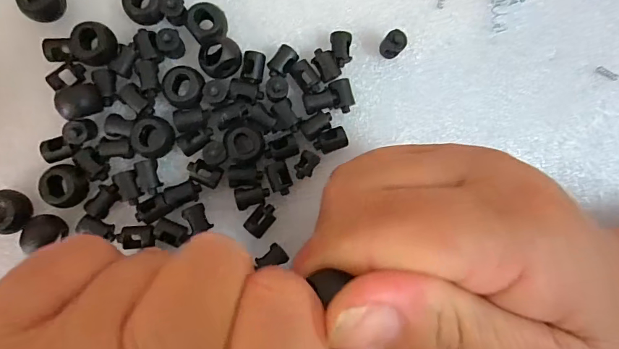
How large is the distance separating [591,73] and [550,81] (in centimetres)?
2.1

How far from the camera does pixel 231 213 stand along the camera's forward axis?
186mm

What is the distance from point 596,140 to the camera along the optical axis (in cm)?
20.1

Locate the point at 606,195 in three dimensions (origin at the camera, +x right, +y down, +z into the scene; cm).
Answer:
(14.6, 1.0, 20.0)

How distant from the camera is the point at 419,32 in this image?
7.61 inches

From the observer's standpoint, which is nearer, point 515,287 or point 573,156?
point 515,287

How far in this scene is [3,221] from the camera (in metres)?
0.162

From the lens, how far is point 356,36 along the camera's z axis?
190mm

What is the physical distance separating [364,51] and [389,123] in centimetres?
3.5

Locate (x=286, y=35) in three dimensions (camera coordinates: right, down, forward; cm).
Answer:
(-1.0, -6.3, 18.7)

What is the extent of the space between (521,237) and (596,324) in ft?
0.098

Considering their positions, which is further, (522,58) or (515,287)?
(522,58)

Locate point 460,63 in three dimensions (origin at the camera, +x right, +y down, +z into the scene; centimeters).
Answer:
(7.2, -5.3, 19.5)

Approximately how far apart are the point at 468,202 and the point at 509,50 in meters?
0.131

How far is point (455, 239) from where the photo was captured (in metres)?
0.095

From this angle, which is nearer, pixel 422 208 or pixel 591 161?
pixel 422 208

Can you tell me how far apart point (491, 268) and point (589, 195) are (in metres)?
0.142

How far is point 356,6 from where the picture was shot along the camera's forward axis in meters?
0.190

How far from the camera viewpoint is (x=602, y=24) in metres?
0.201

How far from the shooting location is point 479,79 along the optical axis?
196 mm
